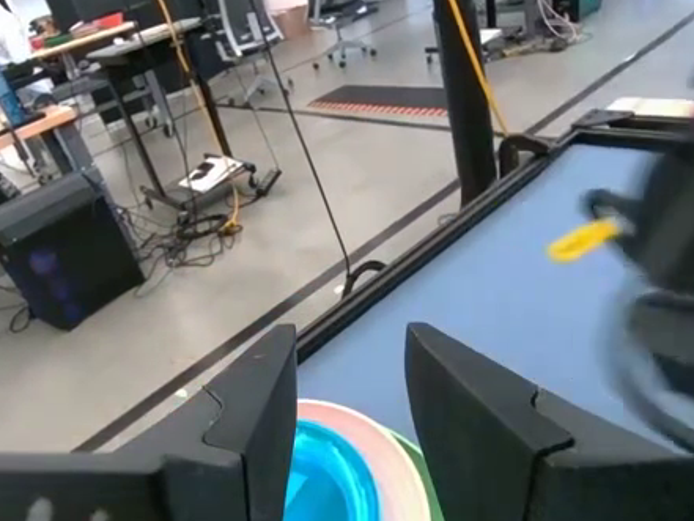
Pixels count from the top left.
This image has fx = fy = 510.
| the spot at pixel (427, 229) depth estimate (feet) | 7.6 |
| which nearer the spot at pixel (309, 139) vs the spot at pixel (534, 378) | spot at pixel (534, 378) |
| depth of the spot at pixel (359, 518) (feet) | 1.0 |
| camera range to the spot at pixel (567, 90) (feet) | 11.0 |
